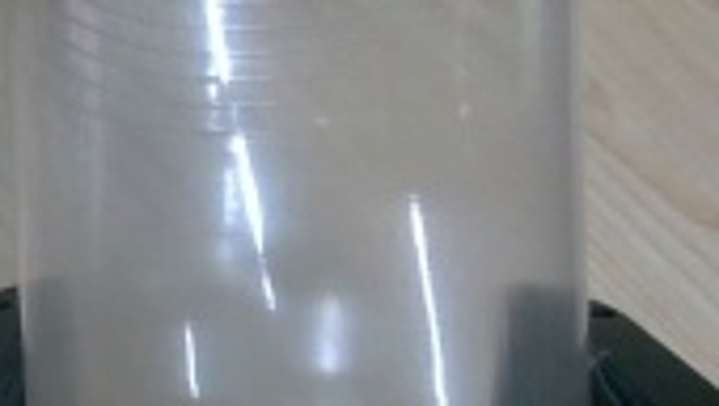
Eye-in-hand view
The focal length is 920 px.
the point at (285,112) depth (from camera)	3 in
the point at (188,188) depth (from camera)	3 in
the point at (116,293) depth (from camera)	3 in
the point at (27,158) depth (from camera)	3 in
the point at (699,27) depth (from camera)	12 in
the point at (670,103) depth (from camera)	11 in
